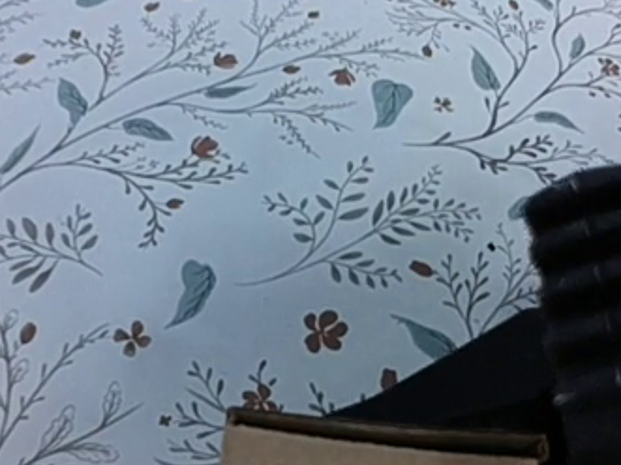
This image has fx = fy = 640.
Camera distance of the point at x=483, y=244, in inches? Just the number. 10.2
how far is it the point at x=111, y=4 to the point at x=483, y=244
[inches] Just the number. 8.6
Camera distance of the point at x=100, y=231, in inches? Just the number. 9.3
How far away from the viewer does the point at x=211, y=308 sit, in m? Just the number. 0.227
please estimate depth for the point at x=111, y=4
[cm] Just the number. 30.5
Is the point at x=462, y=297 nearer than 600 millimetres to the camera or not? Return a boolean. True
